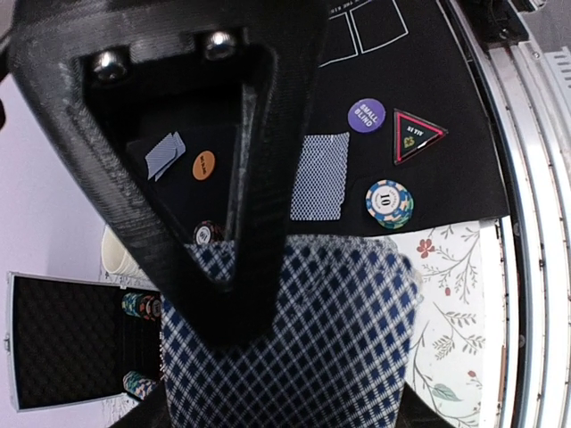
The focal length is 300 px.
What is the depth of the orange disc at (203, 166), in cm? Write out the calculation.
Real span: about 4.8 cm
Opposite edges: (197, 179), (210, 152)
Span in the image = sqrt((210 - 197)^2 + (179 - 152)^2) = 30 px
Distance = focal length * real span / span in the image = 300 * 4.8 / 30 = 48.0 cm
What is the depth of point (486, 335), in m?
0.226
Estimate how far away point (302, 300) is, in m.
0.062
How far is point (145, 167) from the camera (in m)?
0.565
